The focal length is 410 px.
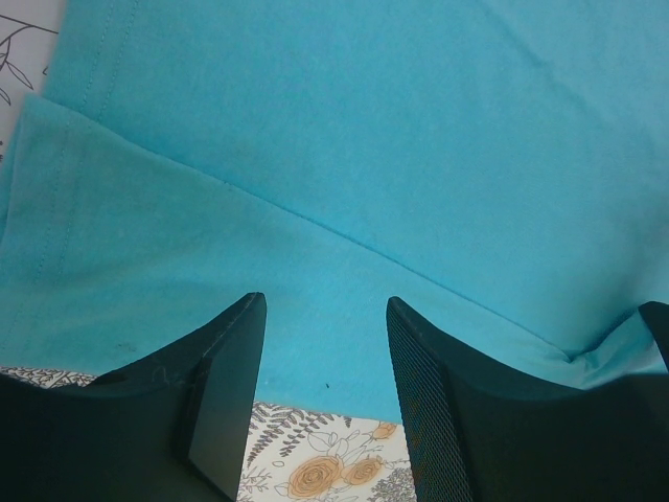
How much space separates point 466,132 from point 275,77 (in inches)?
4.02

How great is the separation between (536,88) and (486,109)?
0.03m

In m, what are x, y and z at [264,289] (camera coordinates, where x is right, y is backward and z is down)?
(-0.029, -0.197, 0.016)

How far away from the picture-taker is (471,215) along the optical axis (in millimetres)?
231

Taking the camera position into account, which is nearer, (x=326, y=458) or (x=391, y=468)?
(x=326, y=458)

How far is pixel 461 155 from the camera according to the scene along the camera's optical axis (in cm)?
21.1

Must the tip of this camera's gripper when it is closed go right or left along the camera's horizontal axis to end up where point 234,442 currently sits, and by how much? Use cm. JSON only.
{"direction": "left", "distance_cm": 2.2}

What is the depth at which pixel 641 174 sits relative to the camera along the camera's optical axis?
0.28 metres

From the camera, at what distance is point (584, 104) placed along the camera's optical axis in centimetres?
22.9

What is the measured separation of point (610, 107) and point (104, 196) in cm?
27.3

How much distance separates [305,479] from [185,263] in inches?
7.21

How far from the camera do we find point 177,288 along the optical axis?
179 mm

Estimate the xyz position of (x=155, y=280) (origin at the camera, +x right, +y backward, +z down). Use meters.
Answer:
(-0.073, -0.173, 0.011)

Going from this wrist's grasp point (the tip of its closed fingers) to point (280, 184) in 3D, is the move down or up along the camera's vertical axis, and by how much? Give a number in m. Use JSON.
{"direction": "up", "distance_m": 0.049}

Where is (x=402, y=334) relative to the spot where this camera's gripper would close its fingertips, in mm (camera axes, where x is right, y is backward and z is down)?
(23, 36, 4)

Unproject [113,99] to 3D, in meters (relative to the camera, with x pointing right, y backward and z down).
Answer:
(-0.075, -0.142, -0.054)

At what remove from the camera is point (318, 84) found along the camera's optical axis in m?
0.17

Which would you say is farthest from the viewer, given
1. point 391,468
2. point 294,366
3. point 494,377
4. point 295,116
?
point 391,468

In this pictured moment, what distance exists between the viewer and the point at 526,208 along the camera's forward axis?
246 millimetres

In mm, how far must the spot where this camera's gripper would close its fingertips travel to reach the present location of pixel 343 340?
87

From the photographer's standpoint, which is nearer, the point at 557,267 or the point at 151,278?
the point at 151,278

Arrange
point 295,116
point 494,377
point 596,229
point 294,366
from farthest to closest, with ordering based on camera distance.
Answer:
point 596,229 → point 294,366 → point 295,116 → point 494,377

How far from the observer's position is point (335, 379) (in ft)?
0.79

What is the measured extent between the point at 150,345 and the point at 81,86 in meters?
0.11

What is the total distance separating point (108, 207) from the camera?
15.5 centimetres

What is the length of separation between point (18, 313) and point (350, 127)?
0.507ft

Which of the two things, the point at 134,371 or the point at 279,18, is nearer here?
the point at 134,371
